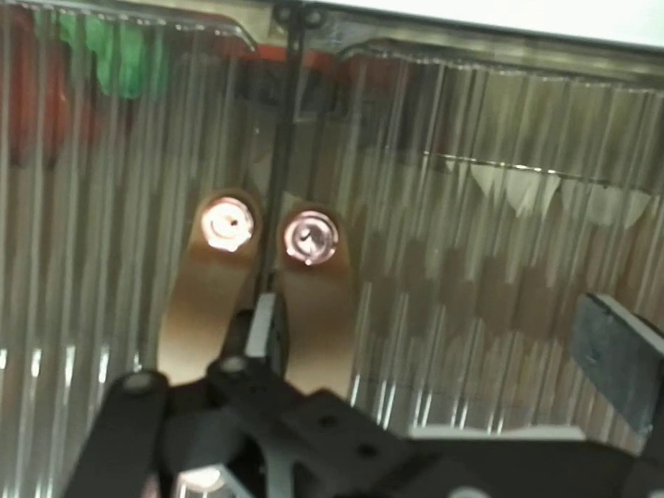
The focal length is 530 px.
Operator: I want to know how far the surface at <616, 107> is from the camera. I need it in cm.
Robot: Depth: 16cm.
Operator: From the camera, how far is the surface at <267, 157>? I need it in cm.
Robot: 16cm, roughly.
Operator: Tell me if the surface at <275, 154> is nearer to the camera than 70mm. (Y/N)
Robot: N
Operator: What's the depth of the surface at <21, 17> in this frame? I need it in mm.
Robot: It's about 158mm away.
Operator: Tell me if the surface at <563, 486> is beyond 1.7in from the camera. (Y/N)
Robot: Y
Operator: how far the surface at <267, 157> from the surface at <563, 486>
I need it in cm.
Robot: I get 12cm.
